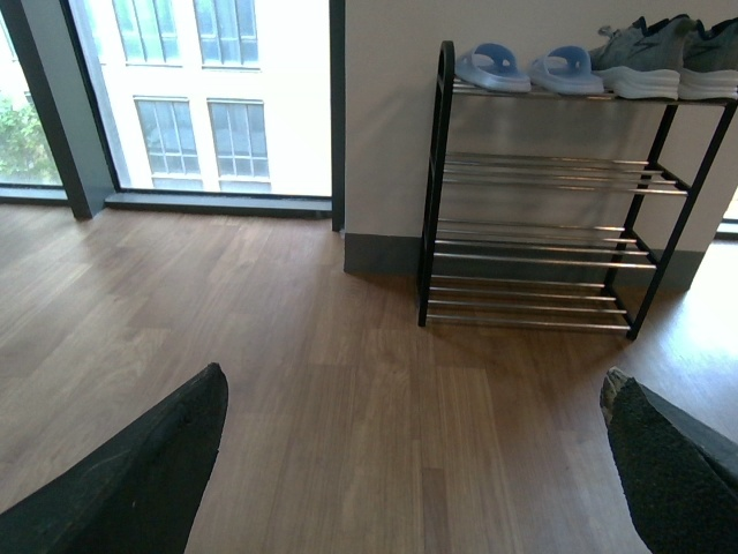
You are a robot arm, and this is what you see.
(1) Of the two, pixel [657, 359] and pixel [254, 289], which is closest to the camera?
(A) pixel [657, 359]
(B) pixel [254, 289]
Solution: A
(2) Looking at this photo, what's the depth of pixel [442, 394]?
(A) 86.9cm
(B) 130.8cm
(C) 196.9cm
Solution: A
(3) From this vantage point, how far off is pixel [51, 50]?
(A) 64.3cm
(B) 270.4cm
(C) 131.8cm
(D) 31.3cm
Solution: C
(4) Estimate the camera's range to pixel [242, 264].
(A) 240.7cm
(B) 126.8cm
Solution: B
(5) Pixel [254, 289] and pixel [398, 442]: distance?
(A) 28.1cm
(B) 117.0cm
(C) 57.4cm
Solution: C
